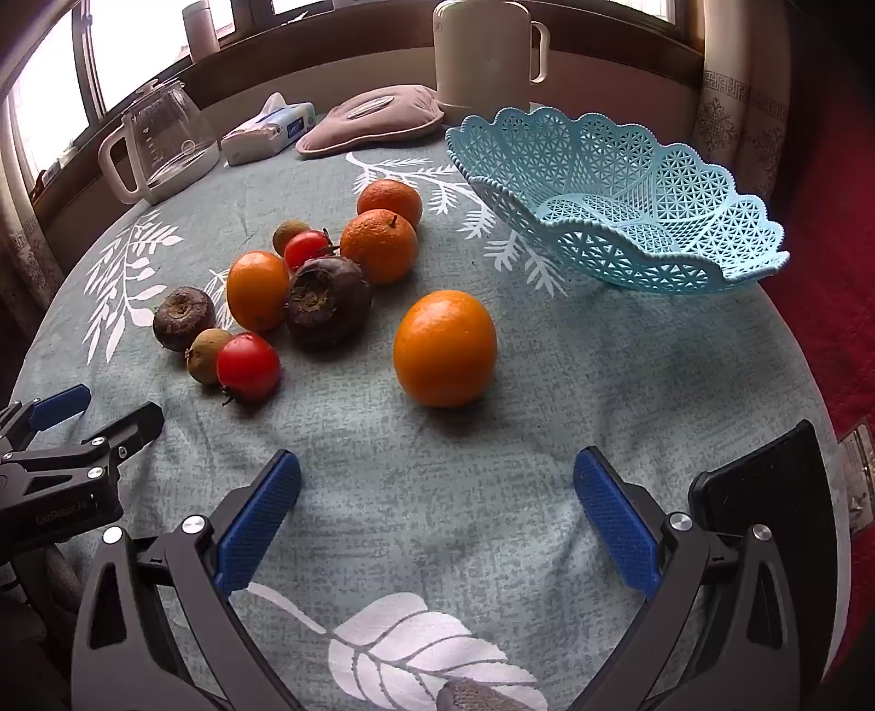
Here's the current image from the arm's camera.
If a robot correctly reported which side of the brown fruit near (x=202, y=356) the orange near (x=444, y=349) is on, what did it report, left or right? right
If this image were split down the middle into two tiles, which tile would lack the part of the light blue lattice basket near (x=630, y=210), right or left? left
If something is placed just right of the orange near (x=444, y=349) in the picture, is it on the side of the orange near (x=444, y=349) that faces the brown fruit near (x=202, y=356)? no
